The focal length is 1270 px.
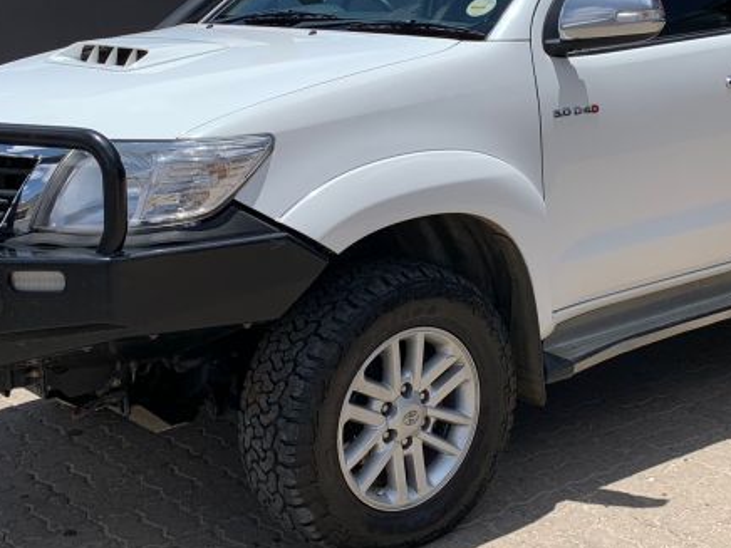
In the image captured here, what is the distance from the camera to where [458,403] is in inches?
147

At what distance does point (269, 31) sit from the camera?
4.25m

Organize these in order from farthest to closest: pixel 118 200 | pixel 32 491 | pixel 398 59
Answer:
pixel 32 491, pixel 398 59, pixel 118 200

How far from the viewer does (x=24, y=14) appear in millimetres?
15719

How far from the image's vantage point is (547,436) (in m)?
4.60

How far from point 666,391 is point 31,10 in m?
12.5

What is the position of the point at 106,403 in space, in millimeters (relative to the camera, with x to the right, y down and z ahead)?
(-737, 367, 3689)

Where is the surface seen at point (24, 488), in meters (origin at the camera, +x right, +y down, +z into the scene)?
(-1.14, 0.71, 4.34)

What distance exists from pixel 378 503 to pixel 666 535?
0.89m

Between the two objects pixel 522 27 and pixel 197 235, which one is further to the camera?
pixel 522 27

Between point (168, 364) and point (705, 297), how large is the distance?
201 cm

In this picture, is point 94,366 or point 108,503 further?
point 108,503

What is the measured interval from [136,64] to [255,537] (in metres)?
1.45

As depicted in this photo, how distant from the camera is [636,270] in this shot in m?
4.17

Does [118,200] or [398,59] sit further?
[398,59]

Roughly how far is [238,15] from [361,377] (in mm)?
1739

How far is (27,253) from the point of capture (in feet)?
10.3

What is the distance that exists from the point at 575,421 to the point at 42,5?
12.7 metres

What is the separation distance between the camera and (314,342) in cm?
336

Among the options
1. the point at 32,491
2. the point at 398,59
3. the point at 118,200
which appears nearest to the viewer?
the point at 118,200

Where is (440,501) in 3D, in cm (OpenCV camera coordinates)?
(22, 66, 370)

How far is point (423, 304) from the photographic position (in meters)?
3.52

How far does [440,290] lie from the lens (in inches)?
140
